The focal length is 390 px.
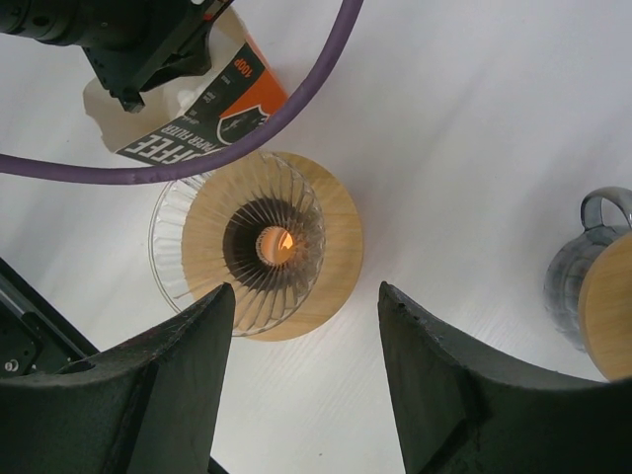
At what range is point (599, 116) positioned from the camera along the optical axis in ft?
1.091

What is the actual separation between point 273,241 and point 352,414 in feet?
0.665

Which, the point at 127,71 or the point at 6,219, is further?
the point at 6,219

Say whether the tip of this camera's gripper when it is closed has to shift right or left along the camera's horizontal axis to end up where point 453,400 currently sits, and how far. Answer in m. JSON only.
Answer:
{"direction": "right", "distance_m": 0.030}

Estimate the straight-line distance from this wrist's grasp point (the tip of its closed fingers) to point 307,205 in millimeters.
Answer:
96

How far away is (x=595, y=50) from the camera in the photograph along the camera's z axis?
33.6cm

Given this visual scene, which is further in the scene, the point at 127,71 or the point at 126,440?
the point at 127,71

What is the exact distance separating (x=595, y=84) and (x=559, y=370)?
25.1cm

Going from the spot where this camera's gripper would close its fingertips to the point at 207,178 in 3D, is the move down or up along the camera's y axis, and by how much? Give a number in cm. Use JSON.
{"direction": "up", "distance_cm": 6.1}

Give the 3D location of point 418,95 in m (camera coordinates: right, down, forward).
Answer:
(0.098, -0.139, 0.368)

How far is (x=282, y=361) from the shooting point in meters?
0.379

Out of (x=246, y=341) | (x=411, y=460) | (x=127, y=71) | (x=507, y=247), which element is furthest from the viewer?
(x=246, y=341)

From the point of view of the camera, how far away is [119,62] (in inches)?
8.27

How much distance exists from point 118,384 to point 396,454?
352mm

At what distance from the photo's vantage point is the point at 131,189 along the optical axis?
430 millimetres

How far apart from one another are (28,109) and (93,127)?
0.101 metres

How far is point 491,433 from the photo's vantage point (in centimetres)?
5.8

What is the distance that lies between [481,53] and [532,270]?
20.4 cm

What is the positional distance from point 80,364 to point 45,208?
1.547 ft

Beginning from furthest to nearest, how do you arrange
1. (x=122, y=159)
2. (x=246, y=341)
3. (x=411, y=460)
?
(x=122, y=159) → (x=246, y=341) → (x=411, y=460)

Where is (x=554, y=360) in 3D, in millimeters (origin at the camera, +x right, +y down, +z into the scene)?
(204, 103, 327)

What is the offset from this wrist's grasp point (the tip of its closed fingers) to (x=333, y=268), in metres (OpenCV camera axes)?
(0.014, -0.004, 0.084)

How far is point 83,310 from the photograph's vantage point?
17.06 inches

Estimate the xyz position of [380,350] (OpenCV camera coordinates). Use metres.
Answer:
(0.060, 0.102, 0.360)

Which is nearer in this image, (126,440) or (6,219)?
(126,440)

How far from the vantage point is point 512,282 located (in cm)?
33.9

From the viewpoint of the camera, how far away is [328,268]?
234 mm
